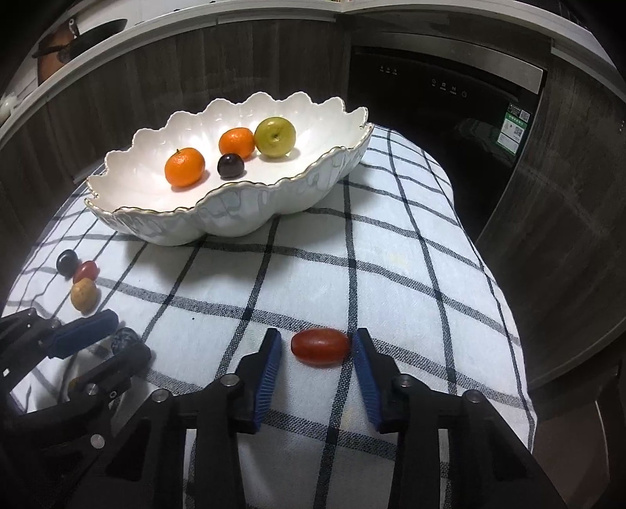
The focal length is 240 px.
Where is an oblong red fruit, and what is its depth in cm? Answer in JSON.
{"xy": [316, 347], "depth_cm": 11.2}
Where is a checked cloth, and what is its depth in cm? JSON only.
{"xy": [383, 257], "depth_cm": 16.3}
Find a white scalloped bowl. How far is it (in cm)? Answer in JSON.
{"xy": [133, 198], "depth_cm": 18.5}
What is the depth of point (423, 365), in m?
0.113
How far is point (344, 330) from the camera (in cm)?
13.0
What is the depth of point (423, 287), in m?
0.146
